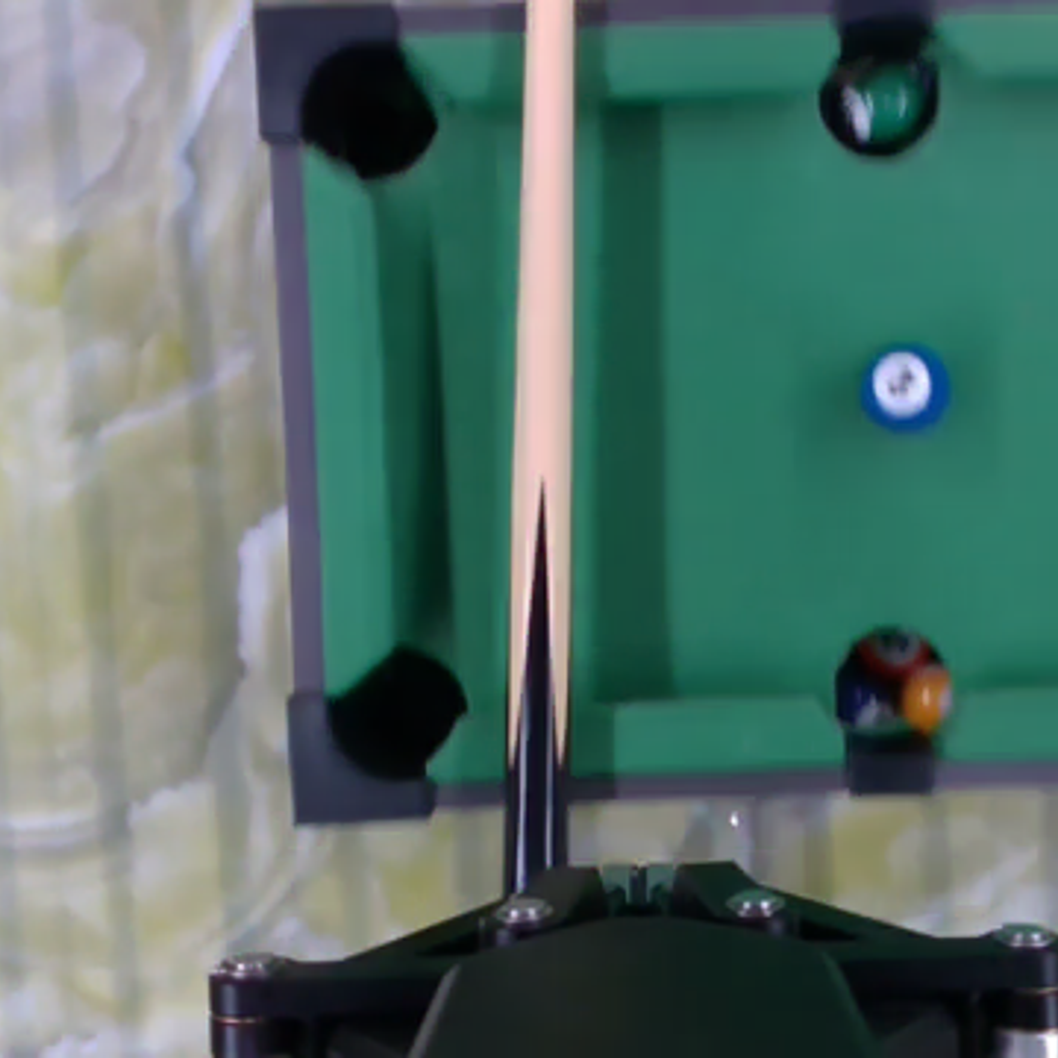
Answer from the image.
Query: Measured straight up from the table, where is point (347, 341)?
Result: It's 0.018 metres up.
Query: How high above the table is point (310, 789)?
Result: It's 0.021 metres up.
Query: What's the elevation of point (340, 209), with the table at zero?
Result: It's 0.017 metres up.
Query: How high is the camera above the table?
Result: The camera is at 0.383 metres.
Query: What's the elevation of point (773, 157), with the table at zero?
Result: It's 0.000 metres up.
